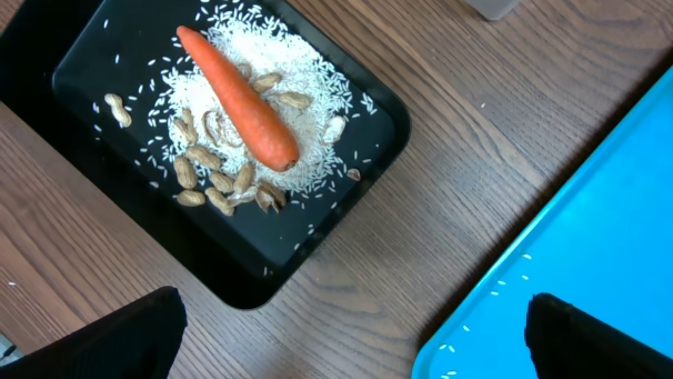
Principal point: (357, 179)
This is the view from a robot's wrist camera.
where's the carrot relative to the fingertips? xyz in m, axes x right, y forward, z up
(-0.056, 0.142, 0.059)
